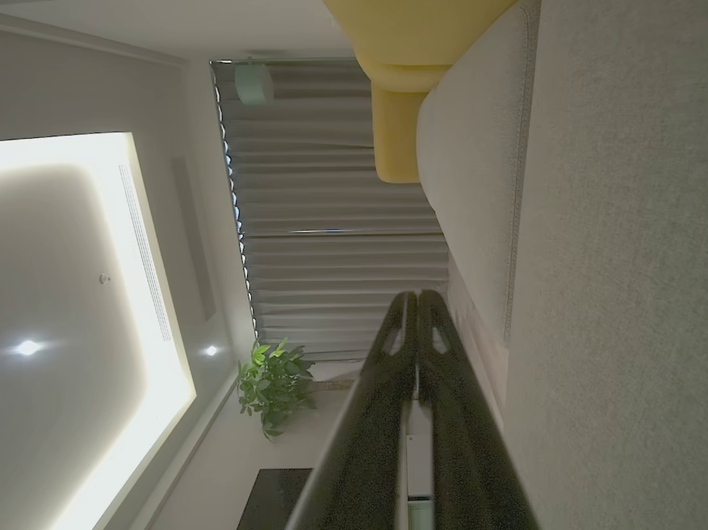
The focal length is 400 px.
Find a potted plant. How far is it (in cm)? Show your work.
Position in the image: (274, 377)
Endpoints: (274, 350), (277, 435)
Size in the image = sqrt((277 - 274)^2 + (435 - 350)^2) = 85 px
Actual size ≈ 71.8 cm
Depth = focal length * actual size / size in the image = 400 * 71.8 / 85 = 337.9 cm
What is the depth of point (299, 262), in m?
3.90
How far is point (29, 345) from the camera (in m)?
2.06
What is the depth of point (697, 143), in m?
0.16
